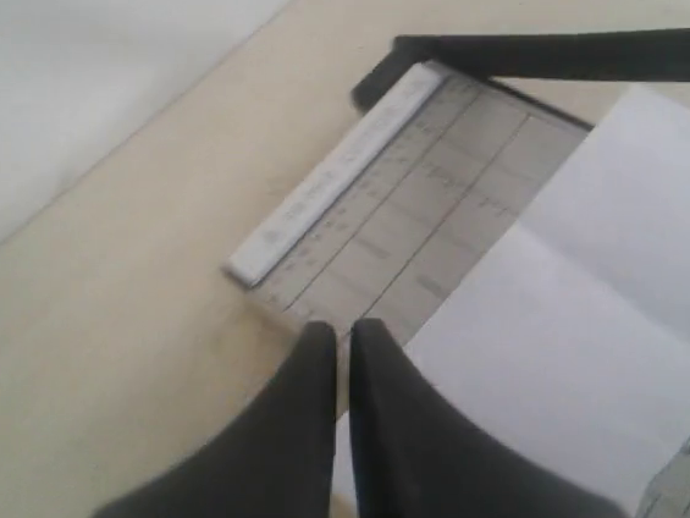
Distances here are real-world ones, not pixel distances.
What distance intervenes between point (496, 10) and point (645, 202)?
0.639 feet

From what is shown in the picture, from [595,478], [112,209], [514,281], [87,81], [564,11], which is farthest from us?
[564,11]

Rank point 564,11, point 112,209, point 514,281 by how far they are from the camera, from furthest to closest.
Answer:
point 564,11, point 112,209, point 514,281

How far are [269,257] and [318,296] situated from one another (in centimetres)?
3.1

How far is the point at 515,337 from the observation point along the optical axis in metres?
0.268

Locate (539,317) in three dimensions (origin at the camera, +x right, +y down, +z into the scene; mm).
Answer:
(88, 26, 271)

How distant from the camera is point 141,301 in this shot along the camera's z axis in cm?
32.9

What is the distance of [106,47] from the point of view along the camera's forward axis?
1.081 ft

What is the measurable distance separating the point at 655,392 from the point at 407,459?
0.223 meters

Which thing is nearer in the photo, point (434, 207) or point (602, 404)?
point (602, 404)

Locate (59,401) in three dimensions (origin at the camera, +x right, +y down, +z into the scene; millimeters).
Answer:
(-147, 73, 306)

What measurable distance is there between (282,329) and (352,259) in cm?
5.8

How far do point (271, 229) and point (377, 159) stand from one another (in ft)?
0.234

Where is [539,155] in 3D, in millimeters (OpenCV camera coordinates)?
(102, -54, 310)

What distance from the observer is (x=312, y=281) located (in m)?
0.287

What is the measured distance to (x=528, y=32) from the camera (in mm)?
401

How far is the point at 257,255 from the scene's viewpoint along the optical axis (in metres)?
0.287

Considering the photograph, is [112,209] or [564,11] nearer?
[112,209]

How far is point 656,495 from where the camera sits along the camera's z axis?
23.6 cm

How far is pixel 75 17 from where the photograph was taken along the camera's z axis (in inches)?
11.94

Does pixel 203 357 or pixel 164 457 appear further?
pixel 203 357

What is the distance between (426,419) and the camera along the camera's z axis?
3.24 inches

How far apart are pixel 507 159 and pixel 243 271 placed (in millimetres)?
149
